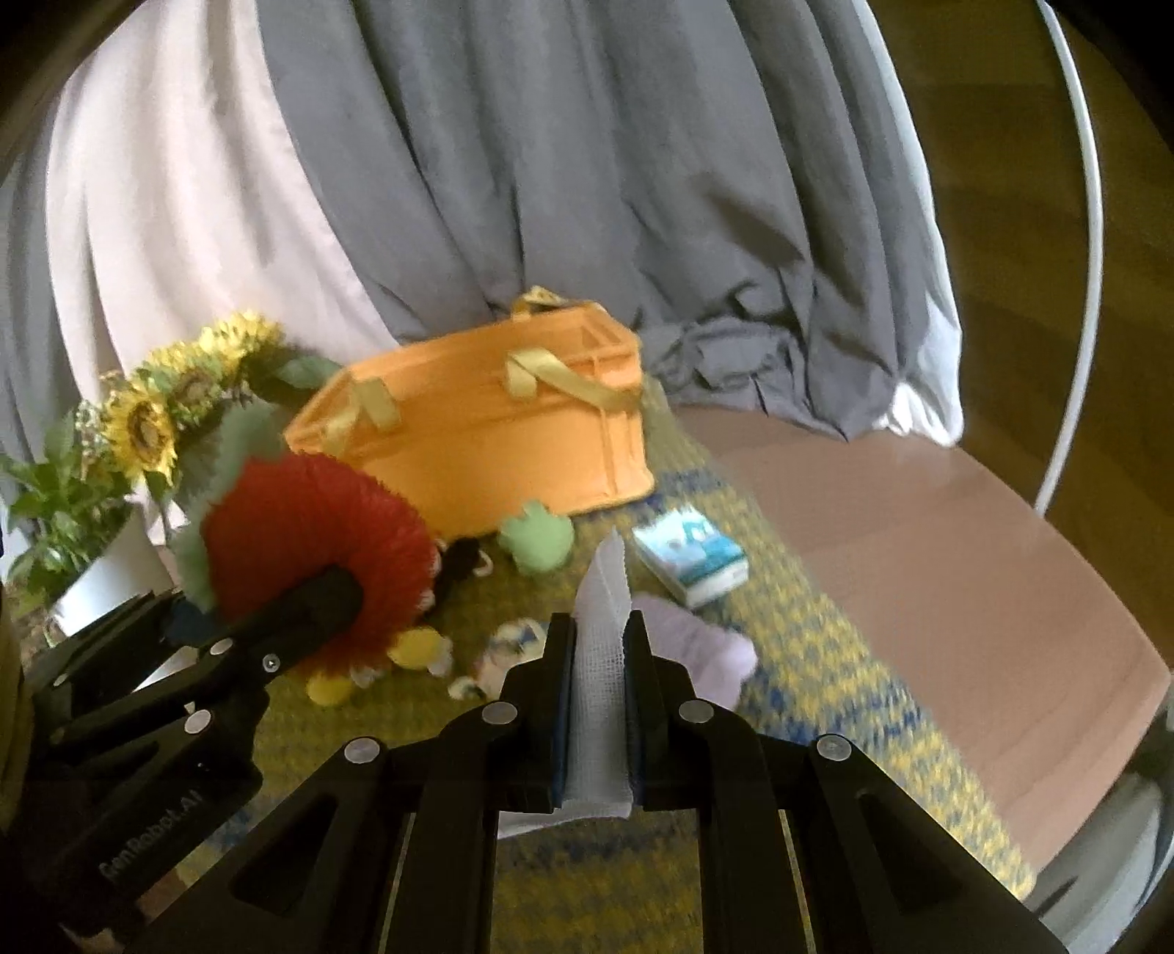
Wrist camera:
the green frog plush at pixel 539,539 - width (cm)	5.3
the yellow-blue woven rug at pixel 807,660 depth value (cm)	23.9
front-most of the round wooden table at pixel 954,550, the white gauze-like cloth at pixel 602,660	white gauze-like cloth
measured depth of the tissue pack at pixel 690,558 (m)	0.290
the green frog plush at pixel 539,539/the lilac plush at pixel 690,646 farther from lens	green frog plush
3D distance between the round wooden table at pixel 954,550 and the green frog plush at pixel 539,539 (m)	0.345
